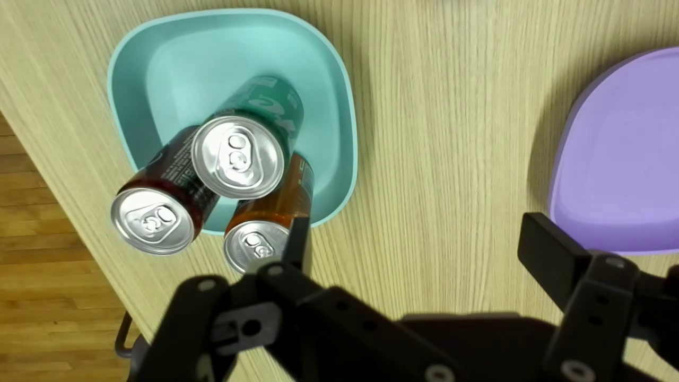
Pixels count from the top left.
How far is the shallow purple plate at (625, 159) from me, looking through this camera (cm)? 33.6cm.
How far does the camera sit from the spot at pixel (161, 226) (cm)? 24.5cm.
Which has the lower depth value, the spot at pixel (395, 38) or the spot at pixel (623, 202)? The spot at pixel (395, 38).
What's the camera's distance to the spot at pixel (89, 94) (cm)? 31.7cm.
